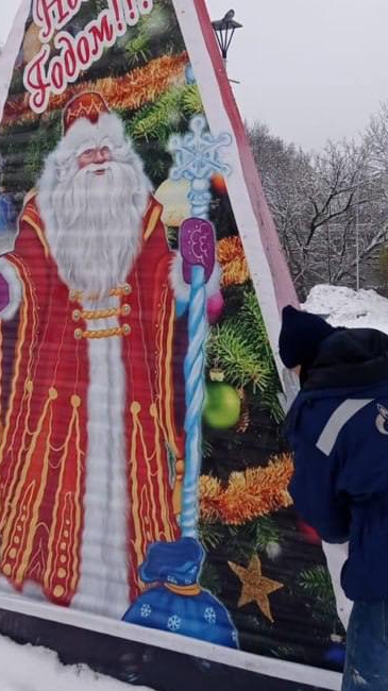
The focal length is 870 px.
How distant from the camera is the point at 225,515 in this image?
141 inches

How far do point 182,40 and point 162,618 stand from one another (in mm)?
2416

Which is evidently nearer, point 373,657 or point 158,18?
point 373,657

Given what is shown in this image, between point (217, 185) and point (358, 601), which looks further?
point (217, 185)

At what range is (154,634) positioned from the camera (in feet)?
12.0

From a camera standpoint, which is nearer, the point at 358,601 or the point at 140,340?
the point at 358,601

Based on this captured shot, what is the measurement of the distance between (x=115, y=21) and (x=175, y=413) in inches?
70.1

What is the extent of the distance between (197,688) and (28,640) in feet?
2.79

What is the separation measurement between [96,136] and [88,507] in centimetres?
166

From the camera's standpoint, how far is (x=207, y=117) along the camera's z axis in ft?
11.7

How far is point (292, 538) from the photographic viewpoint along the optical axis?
137 inches

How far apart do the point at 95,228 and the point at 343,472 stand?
181 centimetres

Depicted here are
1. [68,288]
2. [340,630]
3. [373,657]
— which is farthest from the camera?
[68,288]

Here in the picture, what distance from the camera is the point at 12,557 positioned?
4.09m

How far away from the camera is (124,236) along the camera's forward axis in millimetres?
3803

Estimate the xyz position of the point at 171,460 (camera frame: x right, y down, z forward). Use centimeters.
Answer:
(-9, 47, 369)

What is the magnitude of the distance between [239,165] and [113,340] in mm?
952

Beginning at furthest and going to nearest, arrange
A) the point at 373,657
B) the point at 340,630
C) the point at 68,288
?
the point at 68,288, the point at 340,630, the point at 373,657

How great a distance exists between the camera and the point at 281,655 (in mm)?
3459

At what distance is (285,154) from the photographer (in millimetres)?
54136

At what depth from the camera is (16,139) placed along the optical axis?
4.22 m

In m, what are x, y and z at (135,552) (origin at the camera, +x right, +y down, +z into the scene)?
(-0.25, 0.86, 3.76)

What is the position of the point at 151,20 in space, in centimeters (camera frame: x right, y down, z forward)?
(-19, -143, 372)
